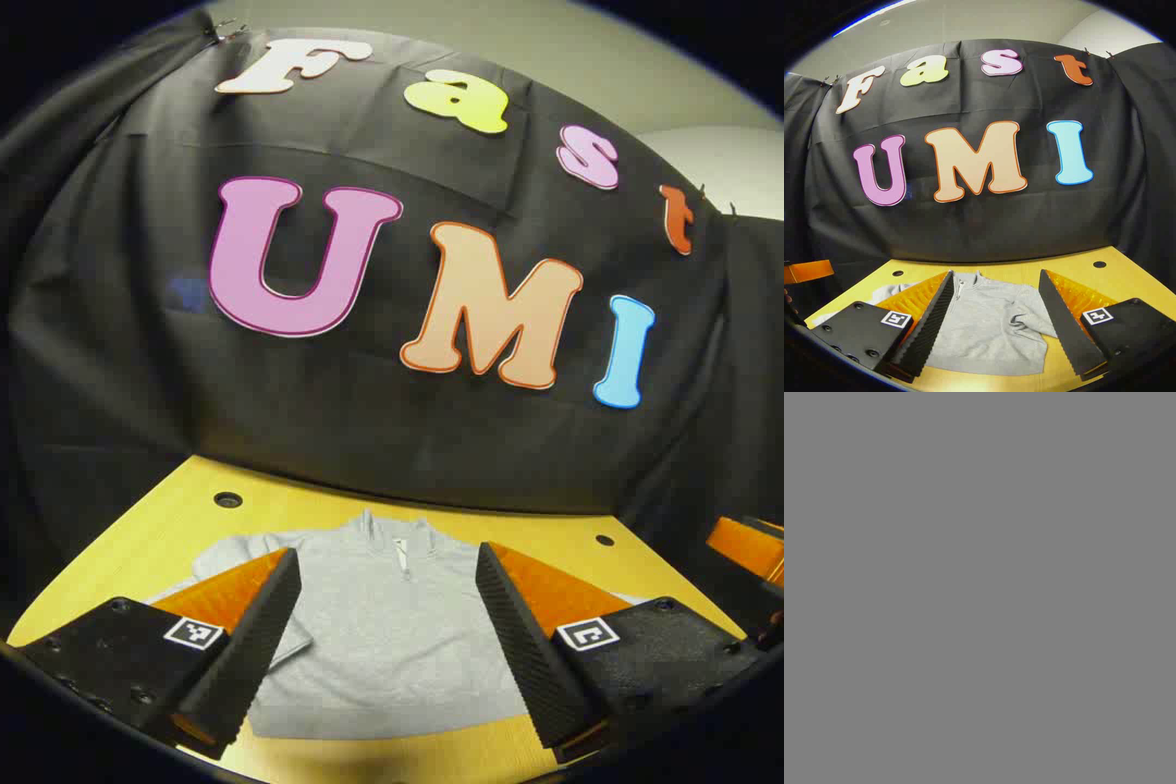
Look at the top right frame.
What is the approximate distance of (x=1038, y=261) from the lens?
65.8 centimetres

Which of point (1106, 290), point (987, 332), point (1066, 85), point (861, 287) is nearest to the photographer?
point (987, 332)

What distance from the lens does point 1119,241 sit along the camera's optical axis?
632mm

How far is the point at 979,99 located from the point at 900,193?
56.4 centimetres

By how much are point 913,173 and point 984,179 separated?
0.294 m

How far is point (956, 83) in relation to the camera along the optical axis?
636mm

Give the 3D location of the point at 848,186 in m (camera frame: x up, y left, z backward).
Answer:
(0.054, 0.634, -0.660)

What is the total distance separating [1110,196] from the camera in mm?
619

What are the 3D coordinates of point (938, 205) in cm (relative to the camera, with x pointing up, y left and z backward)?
(-4.5, 16.9, -69.0)

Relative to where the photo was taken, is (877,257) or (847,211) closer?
(847,211)

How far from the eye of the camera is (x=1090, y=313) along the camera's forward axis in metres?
0.057

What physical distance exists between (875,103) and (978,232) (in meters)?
0.867

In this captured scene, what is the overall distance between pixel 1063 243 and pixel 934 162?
657 mm

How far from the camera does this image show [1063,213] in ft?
2.125

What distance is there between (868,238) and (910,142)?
1.787 feet

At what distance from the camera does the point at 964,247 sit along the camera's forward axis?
70.2cm

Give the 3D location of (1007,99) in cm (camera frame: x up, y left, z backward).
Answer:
(48.2, -11.0, -65.0)

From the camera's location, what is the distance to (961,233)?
695 millimetres

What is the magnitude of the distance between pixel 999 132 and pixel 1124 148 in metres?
0.616

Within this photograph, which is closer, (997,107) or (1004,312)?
(1004,312)

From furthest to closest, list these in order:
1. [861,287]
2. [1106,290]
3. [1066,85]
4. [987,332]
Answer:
[1066,85]
[861,287]
[1106,290]
[987,332]

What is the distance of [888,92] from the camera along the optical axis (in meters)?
0.629

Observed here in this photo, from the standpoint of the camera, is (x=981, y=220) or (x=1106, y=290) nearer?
(x=1106, y=290)
